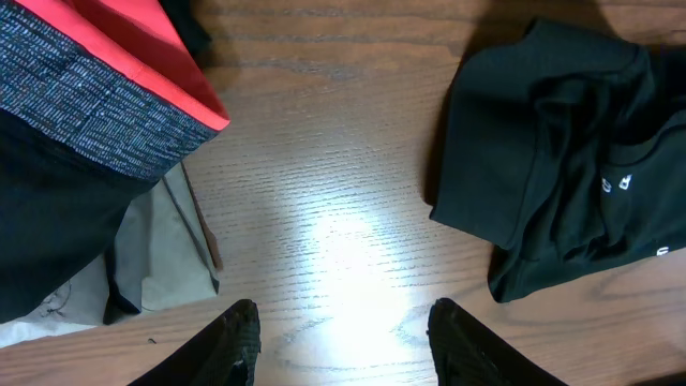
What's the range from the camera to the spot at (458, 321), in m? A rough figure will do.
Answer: approx. 0.08 m
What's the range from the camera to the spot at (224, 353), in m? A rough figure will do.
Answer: approx. 0.07 m
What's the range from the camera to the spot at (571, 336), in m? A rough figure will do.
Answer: approx. 0.35 m
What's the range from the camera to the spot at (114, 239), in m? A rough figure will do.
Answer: approx. 0.19 m
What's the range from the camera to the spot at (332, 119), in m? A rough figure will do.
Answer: approx. 0.23 m
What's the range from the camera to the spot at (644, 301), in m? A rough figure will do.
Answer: approx. 0.34 m
